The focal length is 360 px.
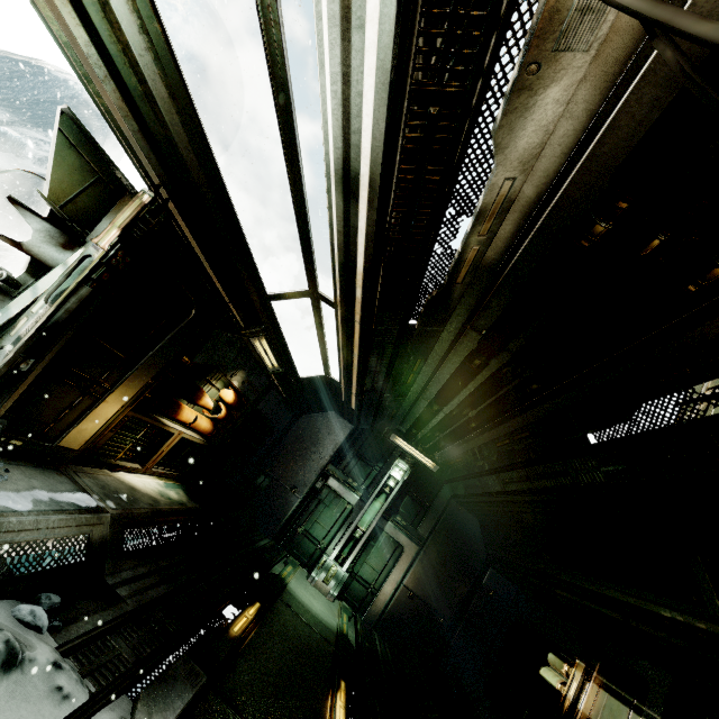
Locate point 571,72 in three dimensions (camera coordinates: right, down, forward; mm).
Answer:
(1191, -1614, 2021)

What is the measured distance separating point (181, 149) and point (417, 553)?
10.8 meters

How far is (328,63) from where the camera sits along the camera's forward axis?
2.22 meters

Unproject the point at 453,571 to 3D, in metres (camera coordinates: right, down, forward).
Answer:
(2.65, 5.97, 10.14)

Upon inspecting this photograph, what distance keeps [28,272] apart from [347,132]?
124 inches

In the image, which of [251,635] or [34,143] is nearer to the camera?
[251,635]

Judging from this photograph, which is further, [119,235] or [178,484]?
[178,484]

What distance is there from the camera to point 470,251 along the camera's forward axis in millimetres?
3453

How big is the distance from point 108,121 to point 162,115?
1.36ft

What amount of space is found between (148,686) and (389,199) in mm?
4392

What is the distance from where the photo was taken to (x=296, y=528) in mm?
10445

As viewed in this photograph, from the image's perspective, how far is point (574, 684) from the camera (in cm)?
651

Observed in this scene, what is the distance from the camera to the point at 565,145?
236 centimetres

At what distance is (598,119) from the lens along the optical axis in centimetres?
236

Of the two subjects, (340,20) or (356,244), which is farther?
(356,244)

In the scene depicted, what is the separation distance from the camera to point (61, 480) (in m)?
3.90

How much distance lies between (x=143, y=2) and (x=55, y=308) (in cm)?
220

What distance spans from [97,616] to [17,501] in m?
1.26

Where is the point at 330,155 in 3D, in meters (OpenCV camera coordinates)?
(-0.23, -1.60, 2.82)

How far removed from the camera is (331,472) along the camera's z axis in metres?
11.0

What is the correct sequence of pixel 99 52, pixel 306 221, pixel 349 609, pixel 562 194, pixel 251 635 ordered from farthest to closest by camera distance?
pixel 349 609
pixel 251 635
pixel 306 221
pixel 562 194
pixel 99 52

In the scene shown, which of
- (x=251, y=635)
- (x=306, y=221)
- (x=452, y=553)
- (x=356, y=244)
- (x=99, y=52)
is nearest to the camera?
(x=99, y=52)

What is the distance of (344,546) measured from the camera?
10.0 m
